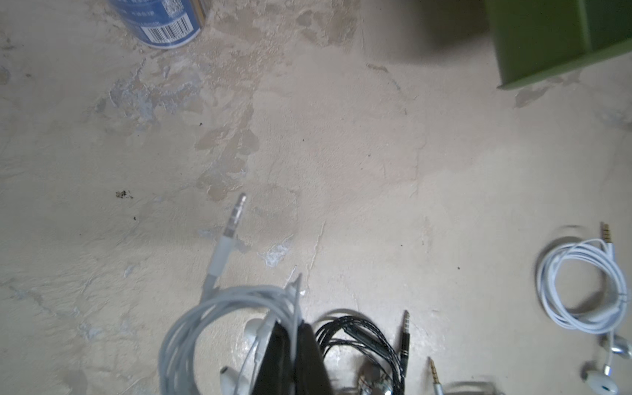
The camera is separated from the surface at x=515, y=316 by 21.6 cm.
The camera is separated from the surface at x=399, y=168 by 20.6 cm.
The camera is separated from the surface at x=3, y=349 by 15.3 cm.
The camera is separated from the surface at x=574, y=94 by 23.5 cm.
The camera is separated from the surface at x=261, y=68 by 19.1 cm.
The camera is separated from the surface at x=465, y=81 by 21.9 cm.
